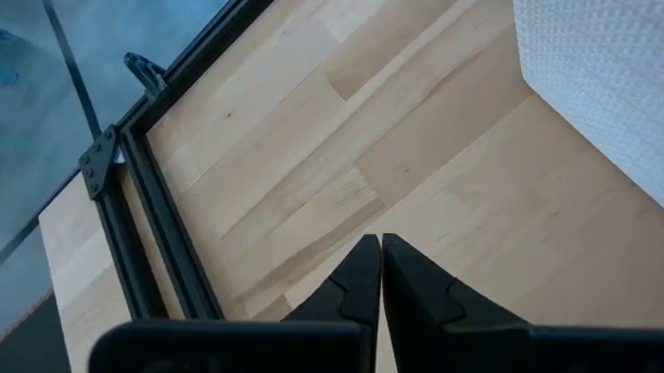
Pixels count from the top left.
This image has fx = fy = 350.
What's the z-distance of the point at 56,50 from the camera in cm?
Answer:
245 centimetres
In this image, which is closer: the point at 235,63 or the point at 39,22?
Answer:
The point at 235,63
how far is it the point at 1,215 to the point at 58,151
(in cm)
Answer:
64 centimetres
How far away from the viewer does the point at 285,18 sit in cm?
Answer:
34 centimetres
